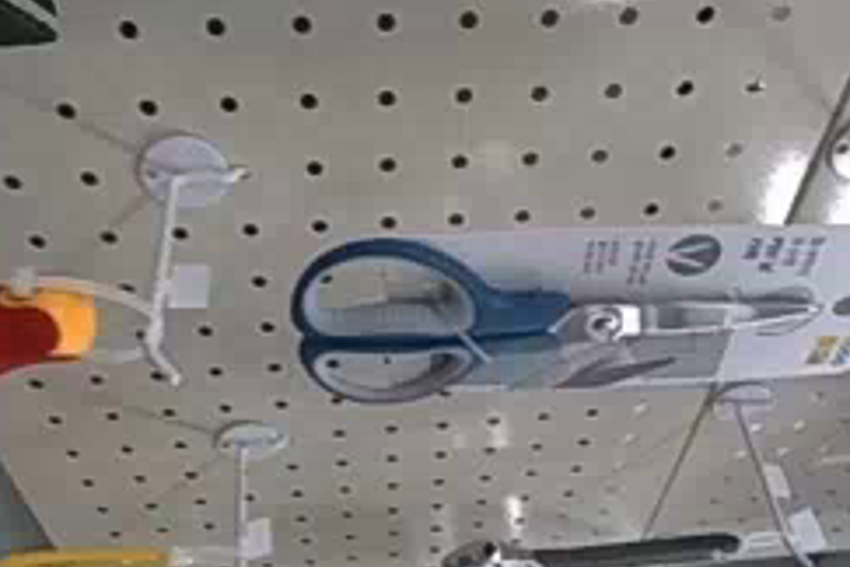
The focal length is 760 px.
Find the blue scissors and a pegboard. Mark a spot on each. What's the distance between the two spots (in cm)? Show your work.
Blue scissors: at (480, 327), depth ≈ 24.6 cm
Pegboard: at (505, 57), depth ≈ 27.5 cm
Difference in the image plane ≈ 9.8 cm
Depth difference = 27.5 - 24.6 = 2.9 cm
Total distance = √(difference in the image plane² + depth difference²) = √(9.8² + 2.9²) = 10.2 cm
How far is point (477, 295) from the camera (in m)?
0.24
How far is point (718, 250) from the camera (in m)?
0.23
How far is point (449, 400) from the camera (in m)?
0.41
